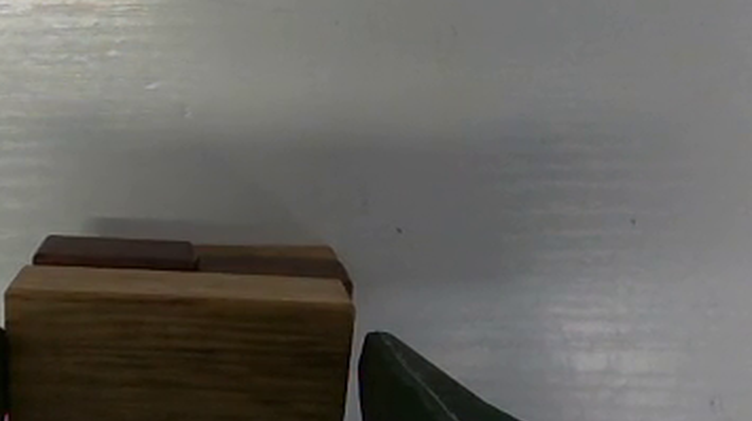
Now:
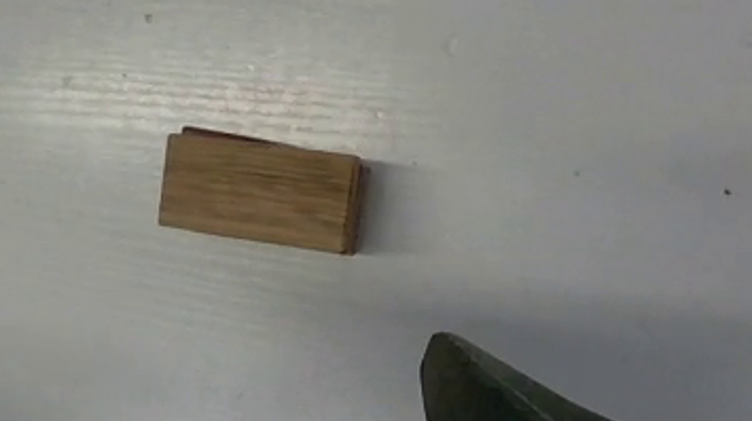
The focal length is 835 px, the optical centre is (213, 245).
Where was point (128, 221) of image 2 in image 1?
out of view
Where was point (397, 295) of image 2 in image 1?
hidden
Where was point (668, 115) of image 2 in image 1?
out of view
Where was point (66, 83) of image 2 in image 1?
out of view
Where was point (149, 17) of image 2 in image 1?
out of view
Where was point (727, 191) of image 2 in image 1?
out of view
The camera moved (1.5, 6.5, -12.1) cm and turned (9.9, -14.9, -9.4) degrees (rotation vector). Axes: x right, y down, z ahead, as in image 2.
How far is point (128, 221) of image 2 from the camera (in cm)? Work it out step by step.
Same point in image 1: out of view, so can't triangulate
Depth ≈ 31.6 cm
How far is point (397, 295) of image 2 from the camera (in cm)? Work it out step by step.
Same point in image 1: hidden, so can't triangulate
Depth ≈ 29.0 cm
